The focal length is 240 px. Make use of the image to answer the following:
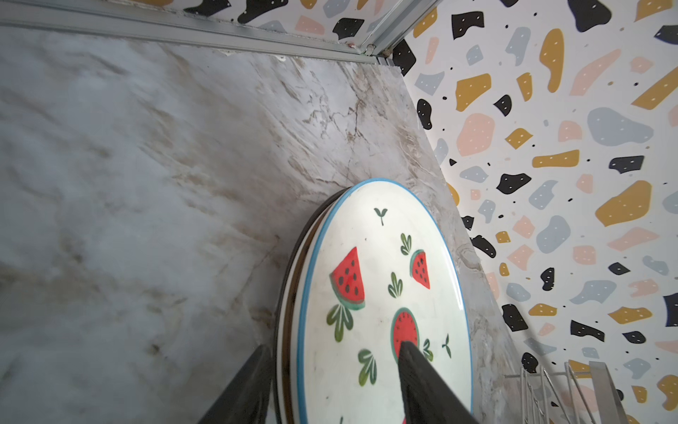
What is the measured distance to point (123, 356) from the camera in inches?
3.86

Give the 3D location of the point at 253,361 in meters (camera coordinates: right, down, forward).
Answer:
(-0.028, 0.046, 0.083)

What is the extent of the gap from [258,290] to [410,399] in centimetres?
9.5

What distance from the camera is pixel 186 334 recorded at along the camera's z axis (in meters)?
0.114

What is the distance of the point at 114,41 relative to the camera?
0.409ft

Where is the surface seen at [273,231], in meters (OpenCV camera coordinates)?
(-0.041, 0.007, 0.158)

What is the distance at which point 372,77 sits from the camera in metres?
0.313

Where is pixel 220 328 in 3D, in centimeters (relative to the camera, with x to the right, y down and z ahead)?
(-6.0, 5.2, 12.4)

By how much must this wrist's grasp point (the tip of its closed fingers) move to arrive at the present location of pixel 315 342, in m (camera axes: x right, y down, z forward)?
(-0.010, 0.005, 0.020)

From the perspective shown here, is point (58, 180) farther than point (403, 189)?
No

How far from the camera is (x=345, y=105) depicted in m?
0.253

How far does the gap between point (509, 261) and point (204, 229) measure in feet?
1.607

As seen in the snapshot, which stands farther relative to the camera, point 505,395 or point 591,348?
point 591,348

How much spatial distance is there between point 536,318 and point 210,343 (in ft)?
1.793

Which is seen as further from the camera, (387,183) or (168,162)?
(387,183)

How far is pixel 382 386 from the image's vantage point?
14.4 centimetres

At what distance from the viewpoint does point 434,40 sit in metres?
0.369

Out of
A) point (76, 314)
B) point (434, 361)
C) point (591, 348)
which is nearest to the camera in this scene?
point (76, 314)

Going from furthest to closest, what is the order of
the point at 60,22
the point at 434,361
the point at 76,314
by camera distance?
the point at 434,361, the point at 60,22, the point at 76,314

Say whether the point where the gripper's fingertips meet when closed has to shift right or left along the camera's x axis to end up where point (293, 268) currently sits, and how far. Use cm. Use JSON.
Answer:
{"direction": "left", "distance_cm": 2.1}

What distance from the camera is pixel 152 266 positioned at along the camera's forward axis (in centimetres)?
11.2

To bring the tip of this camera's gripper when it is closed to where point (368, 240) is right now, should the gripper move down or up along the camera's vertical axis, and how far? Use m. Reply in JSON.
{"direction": "up", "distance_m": 0.037}

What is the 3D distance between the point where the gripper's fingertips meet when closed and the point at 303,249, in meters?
0.049

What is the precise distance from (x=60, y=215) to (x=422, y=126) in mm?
411

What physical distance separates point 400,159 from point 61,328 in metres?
0.308

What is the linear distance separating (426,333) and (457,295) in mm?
60

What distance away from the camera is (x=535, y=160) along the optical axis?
0.353 meters
